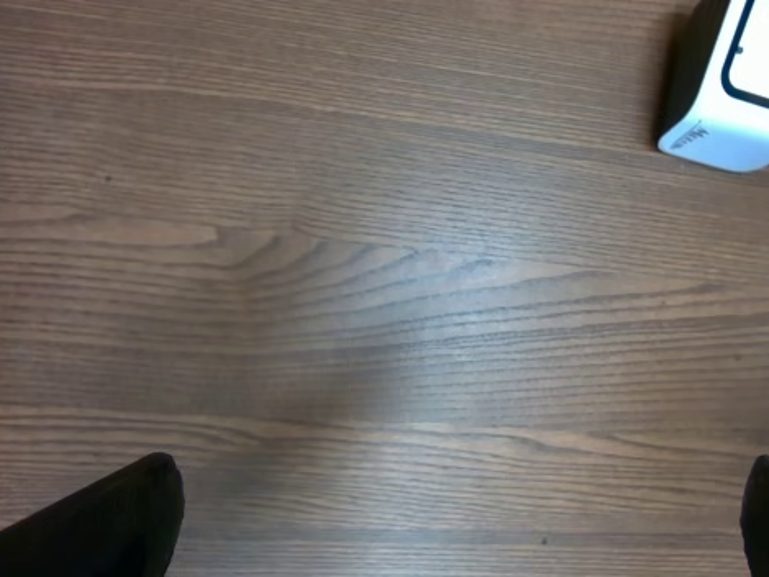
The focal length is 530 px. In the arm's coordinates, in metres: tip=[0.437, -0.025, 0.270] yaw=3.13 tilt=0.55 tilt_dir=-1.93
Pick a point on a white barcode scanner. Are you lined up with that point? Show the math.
White barcode scanner: pixel (759, 46)
Spot straight below the gripper: (371, 369)
Offset right in the picture ~ 0.241 m
Offset up in the picture ~ 0.213 m
Picture right, in the arm's axes = (cos(yaw), sin(yaw)) = (cos(3.13), sin(3.13)) = (-1.000, 0.012)
Picture up, in the arm's axes = (-sin(yaw), cos(yaw)) = (-0.012, -1.000)
Move = offset right * picture right + offset up * picture up = 0.241 * (-1.000, 0.012) + 0.213 * (-0.012, -1.000) = (-0.244, -0.210) m
Target = tip + move = (0.437, -0.025) + (-0.244, -0.210) = (0.193, -0.235) m
Distance to move = sqrt((-0.244)**2 + (-0.210)**2) = 0.322 m
Lined up (within 0.02 m)? 0.322 >= 0.02, so no
